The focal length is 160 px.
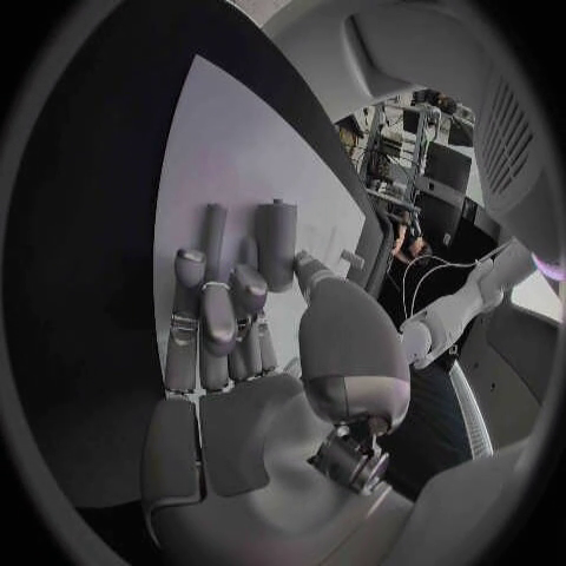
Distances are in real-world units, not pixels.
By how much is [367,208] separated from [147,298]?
1.407ft

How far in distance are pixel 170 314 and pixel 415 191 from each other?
4.391 feet

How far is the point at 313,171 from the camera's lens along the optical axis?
16.5 centimetres

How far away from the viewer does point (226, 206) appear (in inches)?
4.49

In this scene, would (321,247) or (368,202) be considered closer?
(321,247)

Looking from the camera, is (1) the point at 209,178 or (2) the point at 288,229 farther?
(2) the point at 288,229

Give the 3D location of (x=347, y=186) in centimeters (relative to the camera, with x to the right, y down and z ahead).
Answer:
(11.1, -12.7, 23.6)

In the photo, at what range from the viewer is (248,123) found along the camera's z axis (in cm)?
9.8

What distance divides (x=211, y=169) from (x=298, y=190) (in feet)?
0.313

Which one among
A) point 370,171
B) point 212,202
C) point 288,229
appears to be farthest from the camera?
point 370,171

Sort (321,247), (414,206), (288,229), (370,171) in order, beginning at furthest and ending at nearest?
(370,171) > (414,206) > (321,247) > (288,229)

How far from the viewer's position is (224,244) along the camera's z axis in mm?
125

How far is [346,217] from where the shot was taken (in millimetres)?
263

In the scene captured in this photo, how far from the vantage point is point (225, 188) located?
0.354 ft

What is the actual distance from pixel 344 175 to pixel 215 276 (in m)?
0.228

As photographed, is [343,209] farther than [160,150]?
Yes

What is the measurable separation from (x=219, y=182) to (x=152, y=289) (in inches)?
3.29

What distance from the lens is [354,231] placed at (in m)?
0.316

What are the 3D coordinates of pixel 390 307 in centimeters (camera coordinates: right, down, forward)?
(191.9, 36.1, 238.0)

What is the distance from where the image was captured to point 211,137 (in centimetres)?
8.6

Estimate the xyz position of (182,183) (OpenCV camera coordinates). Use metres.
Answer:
(-0.065, -0.051, 0.085)

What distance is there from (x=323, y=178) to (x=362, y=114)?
2142 mm

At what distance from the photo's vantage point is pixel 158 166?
0.074 m
